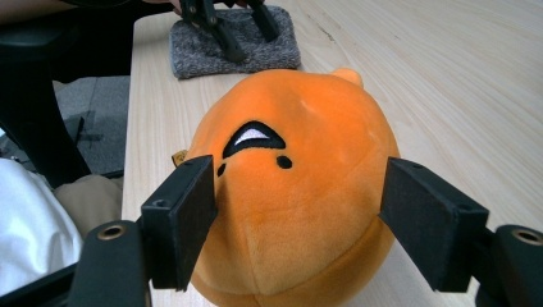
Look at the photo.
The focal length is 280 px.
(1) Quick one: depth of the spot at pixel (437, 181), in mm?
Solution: 77 mm.
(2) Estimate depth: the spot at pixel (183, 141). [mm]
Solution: 260 mm.
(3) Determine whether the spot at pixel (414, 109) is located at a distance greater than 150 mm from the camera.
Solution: Yes.
